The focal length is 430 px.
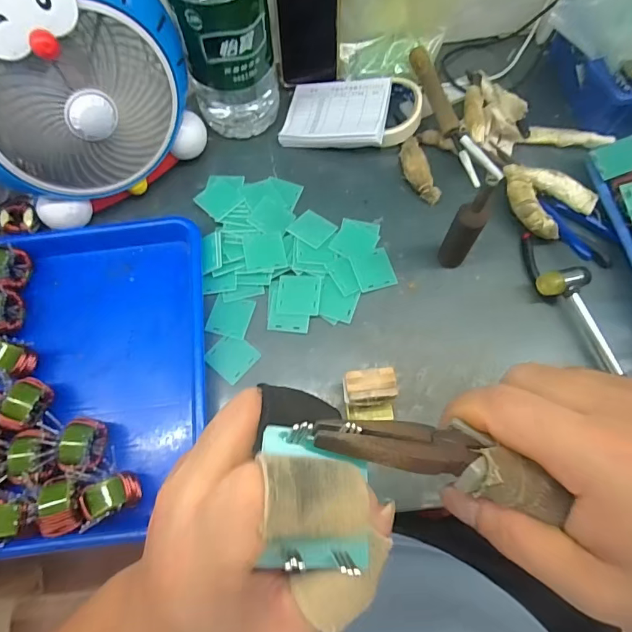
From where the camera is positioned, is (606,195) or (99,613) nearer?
(99,613)

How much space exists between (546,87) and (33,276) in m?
0.69

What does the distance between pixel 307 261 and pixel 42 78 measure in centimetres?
30.3

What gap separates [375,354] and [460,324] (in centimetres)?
10.3

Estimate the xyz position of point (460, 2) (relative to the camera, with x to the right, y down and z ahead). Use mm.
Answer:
(185, -401, 552)

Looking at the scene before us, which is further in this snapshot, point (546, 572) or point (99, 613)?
point (99, 613)

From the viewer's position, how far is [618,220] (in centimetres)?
48.3

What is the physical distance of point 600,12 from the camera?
0.48m

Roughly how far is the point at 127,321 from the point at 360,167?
340 millimetres

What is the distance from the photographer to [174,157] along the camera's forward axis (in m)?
0.54

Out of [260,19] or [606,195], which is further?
[606,195]

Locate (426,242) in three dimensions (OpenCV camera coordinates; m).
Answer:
(0.131, -0.087, 0.512)

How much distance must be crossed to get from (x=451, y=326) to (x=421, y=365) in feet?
0.19

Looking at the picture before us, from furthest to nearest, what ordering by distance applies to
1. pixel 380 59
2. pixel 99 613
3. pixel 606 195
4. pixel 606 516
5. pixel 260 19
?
pixel 380 59 → pixel 606 195 → pixel 260 19 → pixel 99 613 → pixel 606 516

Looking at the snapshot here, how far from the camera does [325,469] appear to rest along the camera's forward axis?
14.9 cm

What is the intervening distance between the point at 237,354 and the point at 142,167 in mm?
246

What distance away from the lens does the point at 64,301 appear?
493 mm

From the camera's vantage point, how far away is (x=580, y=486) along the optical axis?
0.16m

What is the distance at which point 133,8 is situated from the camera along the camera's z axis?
15.84 inches

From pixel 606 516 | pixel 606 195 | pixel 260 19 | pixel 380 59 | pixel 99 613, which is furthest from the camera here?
pixel 380 59

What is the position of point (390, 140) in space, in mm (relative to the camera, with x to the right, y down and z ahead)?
(95, -224, 548)

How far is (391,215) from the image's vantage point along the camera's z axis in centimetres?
52.3

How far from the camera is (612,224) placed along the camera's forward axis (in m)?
0.49
